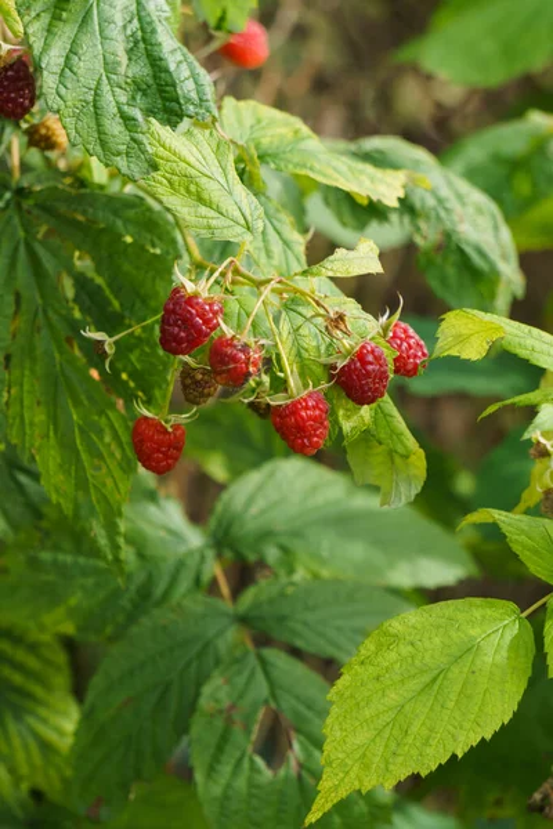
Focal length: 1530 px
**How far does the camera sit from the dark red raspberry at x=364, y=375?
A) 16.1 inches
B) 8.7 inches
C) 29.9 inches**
A

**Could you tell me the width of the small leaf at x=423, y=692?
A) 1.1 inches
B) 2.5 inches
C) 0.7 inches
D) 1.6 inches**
D

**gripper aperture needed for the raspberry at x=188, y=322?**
0.7 inches.

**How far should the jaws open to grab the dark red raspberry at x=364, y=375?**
0.7 inches.

